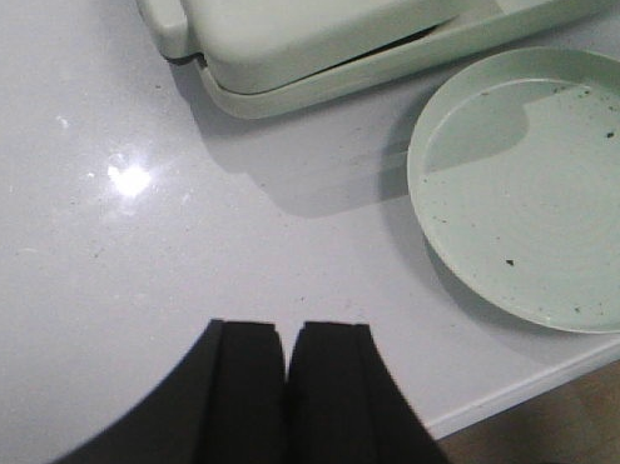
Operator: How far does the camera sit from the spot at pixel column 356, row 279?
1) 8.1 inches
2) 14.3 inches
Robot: 2) 14.3 inches
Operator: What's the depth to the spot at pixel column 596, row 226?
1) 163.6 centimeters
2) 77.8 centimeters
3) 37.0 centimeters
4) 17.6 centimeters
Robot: 3) 37.0 centimeters
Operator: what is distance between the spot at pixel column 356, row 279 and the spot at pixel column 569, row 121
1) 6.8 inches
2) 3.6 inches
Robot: 1) 6.8 inches
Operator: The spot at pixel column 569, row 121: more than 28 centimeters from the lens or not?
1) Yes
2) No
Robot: 1) Yes
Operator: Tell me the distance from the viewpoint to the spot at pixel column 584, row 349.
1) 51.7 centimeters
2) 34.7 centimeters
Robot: 2) 34.7 centimeters
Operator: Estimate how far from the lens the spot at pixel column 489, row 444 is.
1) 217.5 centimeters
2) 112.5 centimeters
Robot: 2) 112.5 centimeters
